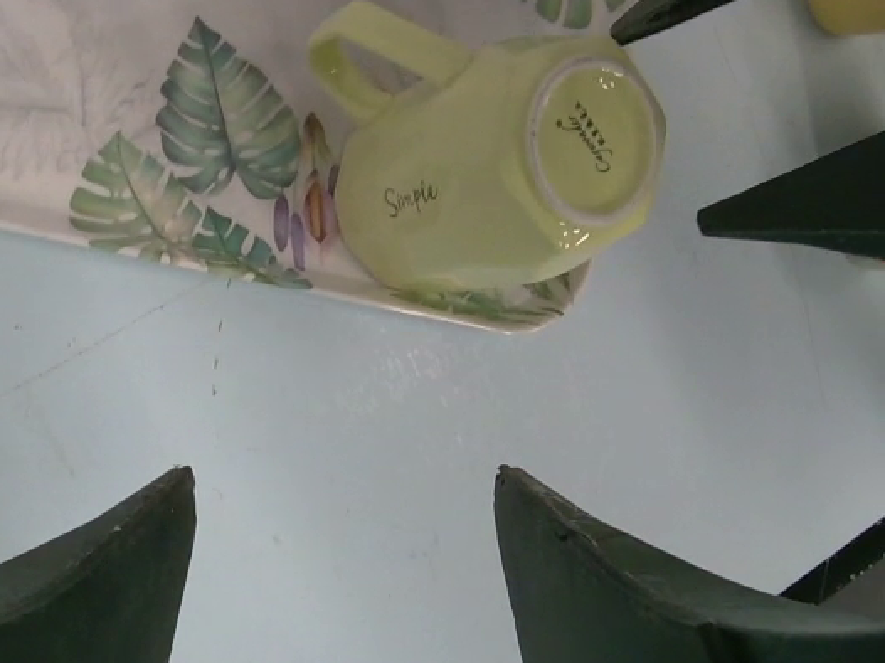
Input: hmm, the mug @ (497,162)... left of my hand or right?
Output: Right.
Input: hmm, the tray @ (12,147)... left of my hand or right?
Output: Left.
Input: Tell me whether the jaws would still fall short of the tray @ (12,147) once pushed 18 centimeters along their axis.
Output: No.
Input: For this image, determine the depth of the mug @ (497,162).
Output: 18.3 centimeters.
